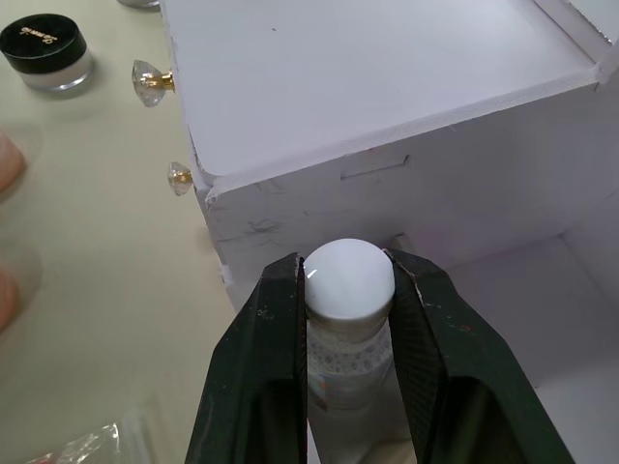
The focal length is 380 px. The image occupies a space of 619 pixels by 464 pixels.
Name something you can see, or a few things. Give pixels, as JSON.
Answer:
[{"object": "clear bottle", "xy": [348, 281]}]

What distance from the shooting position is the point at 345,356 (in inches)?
3.65

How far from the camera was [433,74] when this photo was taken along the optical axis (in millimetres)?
113

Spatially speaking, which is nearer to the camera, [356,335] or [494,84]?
[356,335]

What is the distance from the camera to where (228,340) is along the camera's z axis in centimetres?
6.6

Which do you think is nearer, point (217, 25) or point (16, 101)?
point (217, 25)

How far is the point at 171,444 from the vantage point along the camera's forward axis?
0.555 ft

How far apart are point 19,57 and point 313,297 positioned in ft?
0.976

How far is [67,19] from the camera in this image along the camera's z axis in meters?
0.275

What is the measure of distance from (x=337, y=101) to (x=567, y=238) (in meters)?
0.165

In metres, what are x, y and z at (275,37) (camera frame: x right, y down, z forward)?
(-0.011, -0.062, 0.124)

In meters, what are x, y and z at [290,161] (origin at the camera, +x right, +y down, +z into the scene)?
(-0.005, -0.017, 0.096)

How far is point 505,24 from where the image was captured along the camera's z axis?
0.415 feet

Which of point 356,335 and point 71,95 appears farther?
point 71,95

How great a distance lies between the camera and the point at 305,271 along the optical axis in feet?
0.290

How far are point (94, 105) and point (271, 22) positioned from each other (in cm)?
20.4

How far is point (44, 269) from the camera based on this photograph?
20.9 centimetres
